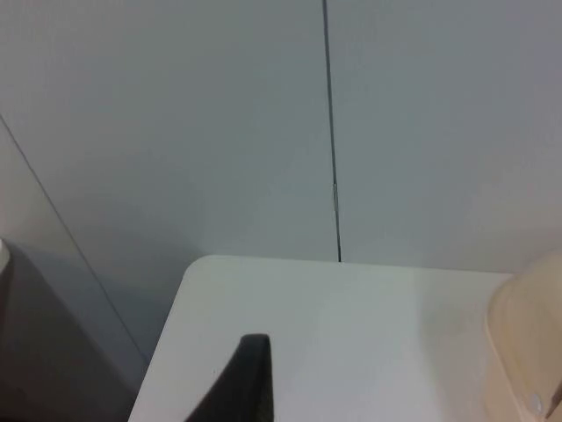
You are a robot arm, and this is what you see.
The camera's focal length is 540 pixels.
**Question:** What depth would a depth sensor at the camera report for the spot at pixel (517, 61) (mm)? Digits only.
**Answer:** 482

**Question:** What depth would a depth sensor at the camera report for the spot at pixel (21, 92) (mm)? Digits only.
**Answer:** 603

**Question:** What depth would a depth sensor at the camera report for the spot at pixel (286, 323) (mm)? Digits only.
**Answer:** 682

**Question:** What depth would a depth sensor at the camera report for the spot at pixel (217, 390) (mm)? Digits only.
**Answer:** 92

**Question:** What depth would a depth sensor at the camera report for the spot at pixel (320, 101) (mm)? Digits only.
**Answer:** 548

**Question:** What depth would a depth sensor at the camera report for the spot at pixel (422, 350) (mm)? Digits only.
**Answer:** 637

